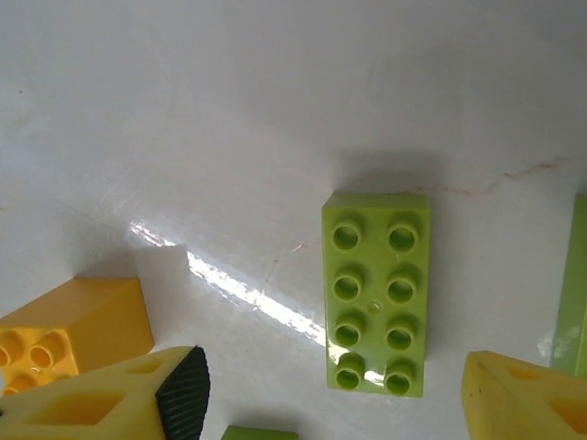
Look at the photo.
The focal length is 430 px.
Prompt: If you stood in front of the camera, facing it, which way, right or left, would you turn your head to look straight at the orange block @ (71, 333)?
Response: Right

Prompt: Which side of the orange block @ (71, 333) is the oblong lime-green brick @ (376, 291) not on, right or left?
Response: Left

